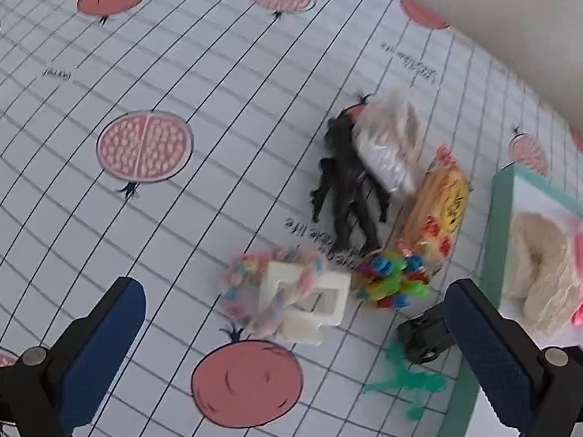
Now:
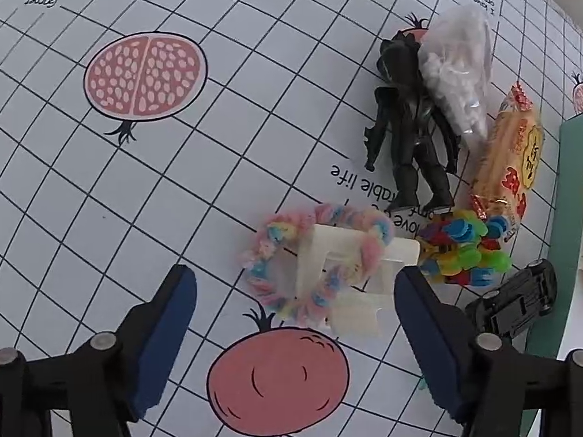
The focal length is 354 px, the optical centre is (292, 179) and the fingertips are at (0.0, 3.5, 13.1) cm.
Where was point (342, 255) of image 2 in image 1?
[287, 283]
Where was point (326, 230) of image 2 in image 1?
[277, 265]
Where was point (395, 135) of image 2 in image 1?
[335, 195]
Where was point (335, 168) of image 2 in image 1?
[289, 220]
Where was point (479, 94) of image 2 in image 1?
[403, 160]
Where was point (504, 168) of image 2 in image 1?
[425, 217]
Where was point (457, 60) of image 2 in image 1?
[382, 135]
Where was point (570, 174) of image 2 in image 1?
[498, 217]
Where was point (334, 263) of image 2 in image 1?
[281, 289]
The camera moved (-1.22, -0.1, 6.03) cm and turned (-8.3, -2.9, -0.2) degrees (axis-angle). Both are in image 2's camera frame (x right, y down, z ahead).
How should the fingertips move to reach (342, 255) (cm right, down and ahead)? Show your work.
Same point in image 1: (287, 283)
Lens distortion: small
With the camera's turn undone = (287, 283) rotated by (8.3, 2.9, 0.2) degrees = (305, 229)
Shift in x = 305 - 342 = -37 px
Pixels from centre = 305 - 292 = 13 px
Depth = (focal length * move right - pixels from centre * move ahead) / shift = (354 * (-1.22) - 13 * 6.03) / (-37) = (-431.88 - 78.39) / (-37) = -510.27 / (-37) = 13.8 cm
Right of the camera = (x - centre x) * depth / focal length = (342 - 292) * 13.8 / 354 = 1.9 cm
Down from the camera = (y - centre y) * depth / focal length = (255 - 179) * 13.8 / 354 = 3.0 cm
From the fingertips = (right, down, depth) - fingertips = (1.9, 3.0, 13.8) - (0.0, 3.5, 13.1) = (1.9, -0.5, 0.7) cm
Between the fingers? maybe
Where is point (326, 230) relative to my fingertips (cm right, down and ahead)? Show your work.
Same point in image 1: (277, 265)
Lens distortion: small
With the camera's turn undone = (277, 265) rotated by (8.3, 2.9, 0.2) degrees = (295, 212)
Shift in x = 295 - 326 = -31 px
Pixels from centre = 295 - 292 = 3 px
Depth = (focal length * move right - pixels from centre * move ahead) / shift = (354 * (-1.22) - 3 * 6.03) / (-31) = (-431.88 - 18.09) / (-31) = -449.97 / (-31) = 14.5 cm
Right of the camera = (x - centre x) * depth / focal length = (326 - 292) * 14.5 / 354 = 1.4 cm
Down from the camera = (y - centre y) * depth / focal length = (230 - 179) * 14.5 / 354 = 2.1 cm
From the fingertips = (right, down, depth) - fingertips = (1.4, 2.1, 14.5) - (0.0, 3.5, 13.1) = (1.4, -1.4, 1.4) cm
Between the fingers? no
